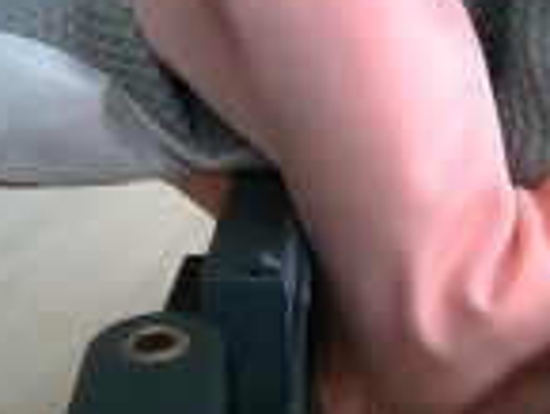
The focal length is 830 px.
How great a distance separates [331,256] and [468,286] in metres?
0.014

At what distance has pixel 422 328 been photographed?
3.00 inches

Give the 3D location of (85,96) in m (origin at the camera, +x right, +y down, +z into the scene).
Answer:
(-0.019, -0.011, 0.085)

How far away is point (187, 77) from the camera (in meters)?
0.086

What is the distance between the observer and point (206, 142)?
8.9 cm

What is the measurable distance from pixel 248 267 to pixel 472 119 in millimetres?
25

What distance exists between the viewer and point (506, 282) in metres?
0.076

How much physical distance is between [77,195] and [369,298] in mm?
190

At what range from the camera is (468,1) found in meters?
0.082

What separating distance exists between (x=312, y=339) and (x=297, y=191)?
17 mm

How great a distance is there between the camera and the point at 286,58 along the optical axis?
7.5 cm

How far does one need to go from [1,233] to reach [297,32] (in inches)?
7.41

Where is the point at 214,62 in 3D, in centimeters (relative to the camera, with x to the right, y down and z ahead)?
(-0.6, -1.4, 8.3)

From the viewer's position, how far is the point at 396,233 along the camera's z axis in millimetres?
75

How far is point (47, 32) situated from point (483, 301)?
50mm

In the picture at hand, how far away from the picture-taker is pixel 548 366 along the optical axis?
0.080m

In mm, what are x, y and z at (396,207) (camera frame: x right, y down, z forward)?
(11, 0, 75)

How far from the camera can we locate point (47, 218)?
24.9 cm
